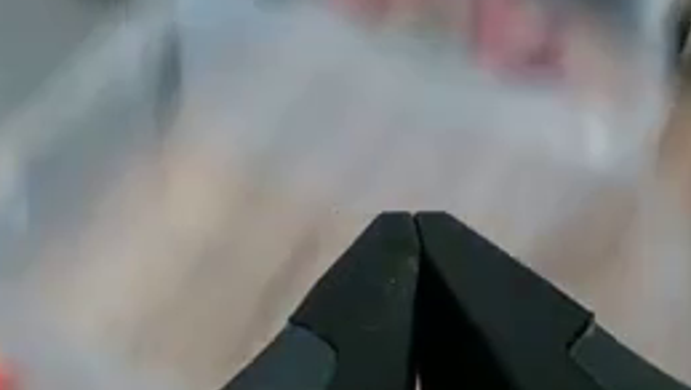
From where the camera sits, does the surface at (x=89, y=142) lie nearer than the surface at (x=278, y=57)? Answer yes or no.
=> yes
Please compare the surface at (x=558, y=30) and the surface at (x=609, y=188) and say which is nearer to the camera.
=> the surface at (x=609, y=188)
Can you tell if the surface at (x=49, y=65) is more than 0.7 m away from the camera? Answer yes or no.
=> yes
